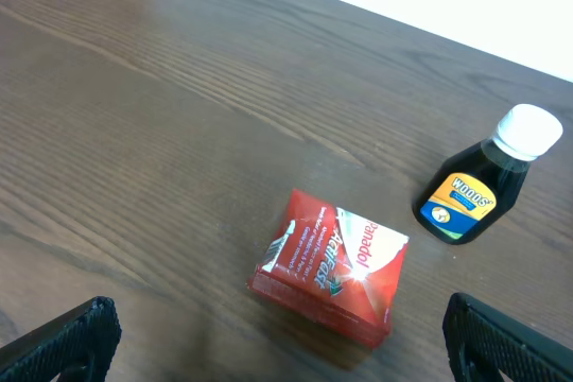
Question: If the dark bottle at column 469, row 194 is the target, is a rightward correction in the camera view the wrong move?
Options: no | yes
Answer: no

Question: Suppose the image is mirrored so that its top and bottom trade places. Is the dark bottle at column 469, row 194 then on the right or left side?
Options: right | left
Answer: right

